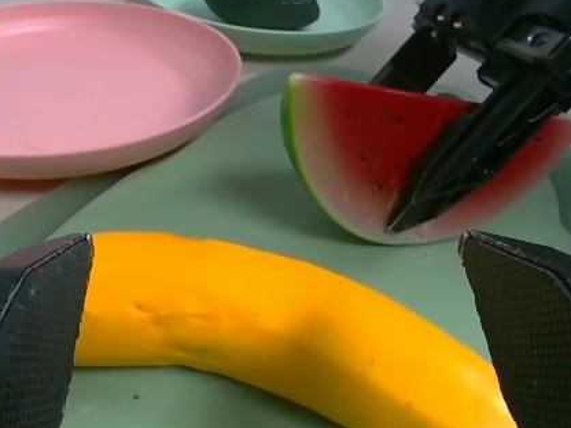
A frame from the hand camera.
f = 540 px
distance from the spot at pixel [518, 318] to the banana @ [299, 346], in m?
About 0.075 metres apart.
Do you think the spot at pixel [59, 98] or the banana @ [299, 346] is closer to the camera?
Should be the banana @ [299, 346].
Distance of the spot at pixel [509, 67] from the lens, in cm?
It's 20.0 centimetres away.
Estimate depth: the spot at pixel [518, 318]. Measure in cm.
Around 8.7 centimetres.
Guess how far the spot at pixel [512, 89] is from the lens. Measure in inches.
Somewhere near 7.6 inches.
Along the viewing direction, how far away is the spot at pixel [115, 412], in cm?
15.2 centimetres or so.
